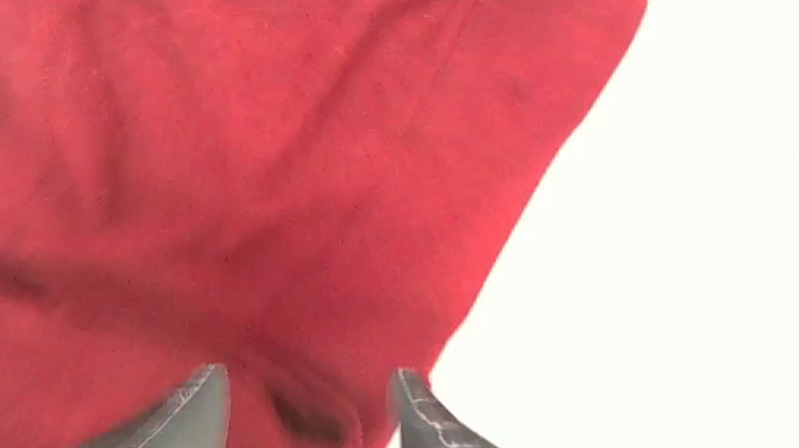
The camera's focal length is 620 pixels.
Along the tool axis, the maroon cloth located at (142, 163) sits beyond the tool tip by 11 cm.
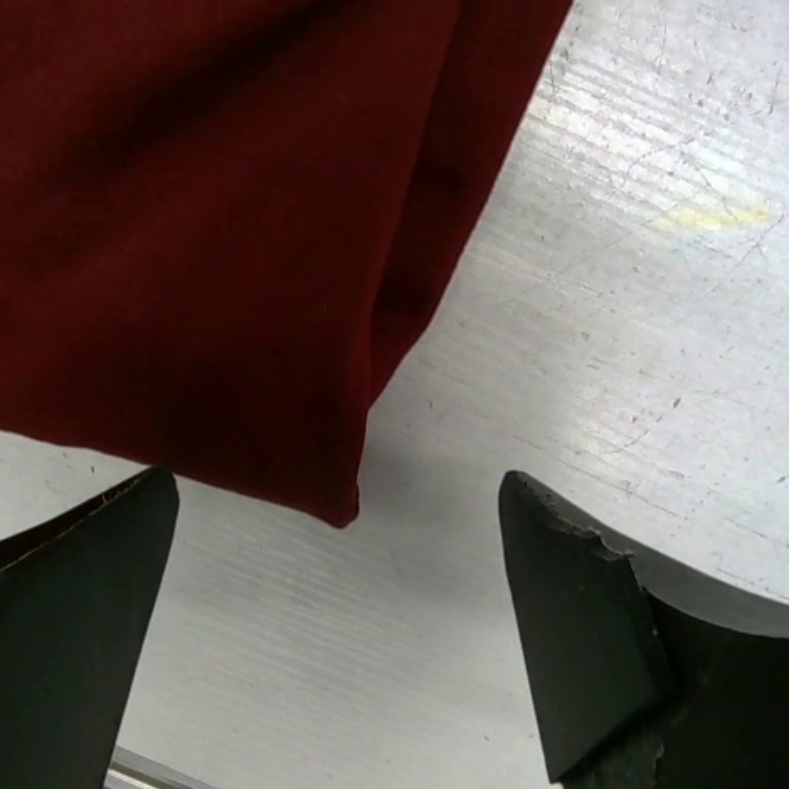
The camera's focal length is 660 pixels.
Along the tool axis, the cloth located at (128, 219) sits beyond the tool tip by 5 cm.
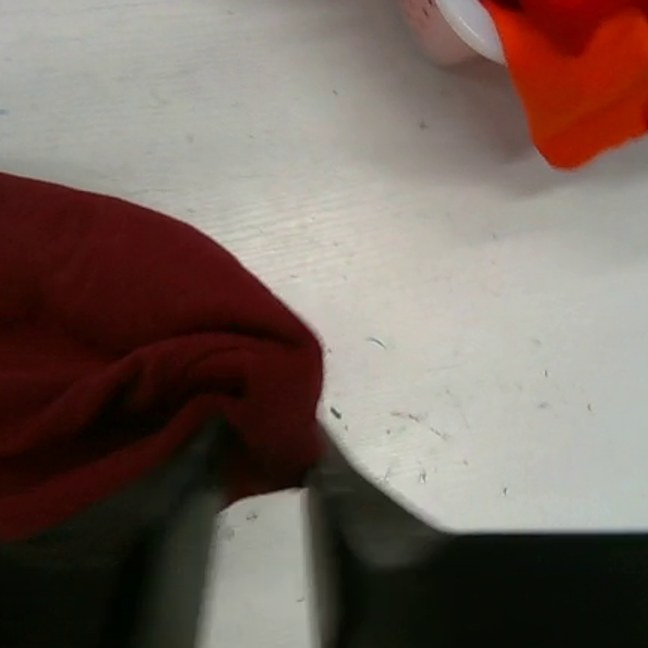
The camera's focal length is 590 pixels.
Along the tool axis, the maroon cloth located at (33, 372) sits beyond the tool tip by 8 cm.
